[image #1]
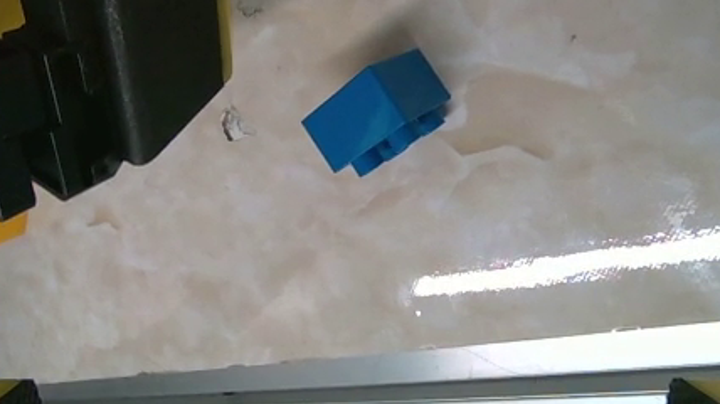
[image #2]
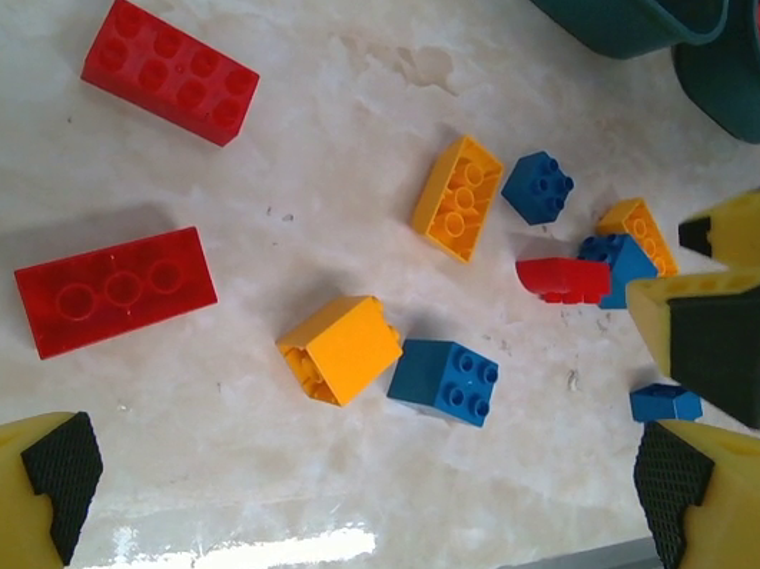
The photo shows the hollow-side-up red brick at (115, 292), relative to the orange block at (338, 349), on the left.
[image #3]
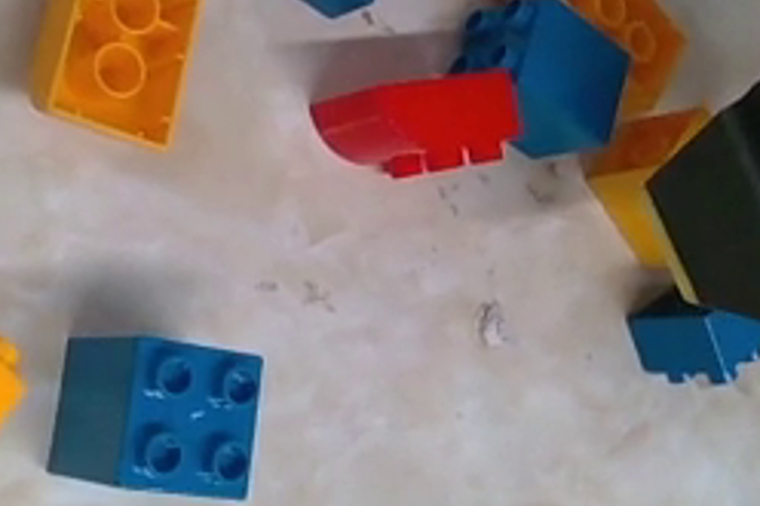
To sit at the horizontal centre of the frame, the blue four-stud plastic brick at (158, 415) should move right.
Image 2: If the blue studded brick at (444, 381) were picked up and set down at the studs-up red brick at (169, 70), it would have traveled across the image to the left.
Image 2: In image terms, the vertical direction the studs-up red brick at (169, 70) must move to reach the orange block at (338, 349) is down.
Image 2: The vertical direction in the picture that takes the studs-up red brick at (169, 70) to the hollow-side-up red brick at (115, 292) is down.
